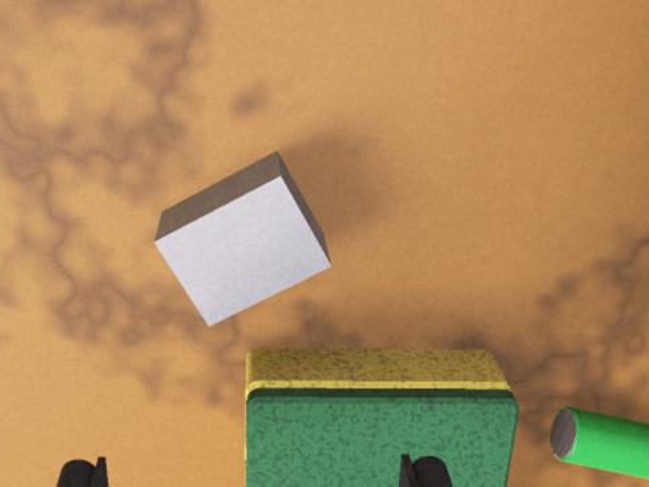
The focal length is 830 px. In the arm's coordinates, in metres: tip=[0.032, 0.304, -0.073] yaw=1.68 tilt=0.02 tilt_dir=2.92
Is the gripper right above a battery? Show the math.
Battery: pixel (617, 444)
Going straight down, the gripper lands at: (252, 422)
Offset right in the picture ≈ 0.094 m
Offset up in the picture ≈ -0.017 m
Picture right, in the arm's axes = (cos(yaw), sin(yaw)) = (cos(1.68), sin(1.68)) = (-0.109, 0.994)
Picture up, in the arm's axes = (-sin(yaw), cos(yaw)) = (-0.994, -0.109)
Move = offset right * picture right + offset up * picture up = 0.094 * (-0.109, 0.994) + (-0.017) * (-0.994, -0.109) = (0.007, 0.095) m
Goal = tip + move = (0.032, 0.304) + (0.007, 0.095) = (0.039, 0.399) m
Distance to move = sqrt(0.007^2 + 0.095^2) = 0.095 m
Lined up (within 0.02 m)? 0.095 >= 0.02, so no
